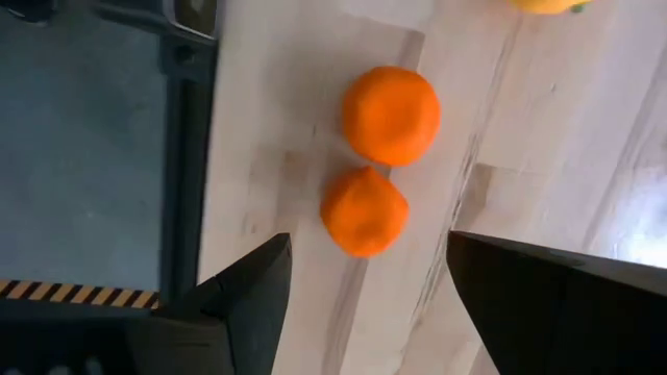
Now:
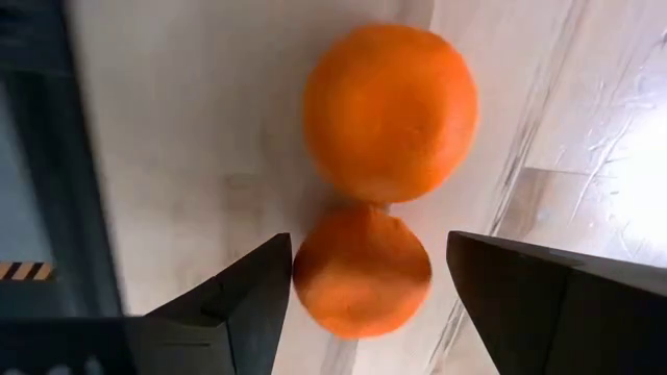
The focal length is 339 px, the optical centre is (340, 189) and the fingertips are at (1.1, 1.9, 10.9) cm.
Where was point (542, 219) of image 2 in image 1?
[490, 200]
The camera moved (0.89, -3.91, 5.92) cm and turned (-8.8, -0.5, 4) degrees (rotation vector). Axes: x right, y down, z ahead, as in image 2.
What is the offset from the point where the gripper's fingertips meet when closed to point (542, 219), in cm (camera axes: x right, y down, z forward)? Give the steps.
Same point in image 1: (490, 200)
Lens distortion: small
Without the rotation = (490, 200) rotated by (8.8, 0.5, -4) degrees = (494, 137)
Shift in y = 137 - 219 = -82 px
Pixels from centre = 137 - 189 = -52 px
Depth = (focal length × move down - pixels from centre × move ahead) / shift = (339 × (-3.91) - (-52) × 5.92) / (-82) = (-1325.49 - (-307.84)) / (-82) = -1017.65 / (-82) = 12.4 cm
Right of the camera = (x - centre x) × depth / focal length = (542 - 340) × 12.4 / 339 = 7.4 cm
Down from the camera = (y - centre y) × depth / focal length = (219 - 189) × 12.4 / 339 = 1.1 cm
Offset = (right, down, depth) - fingertips = (7.4, 1.1, 12.4) - (1.1, 1.9, 10.9) = (6.3, -0.8, 1.5) cm
Between the fingers? no
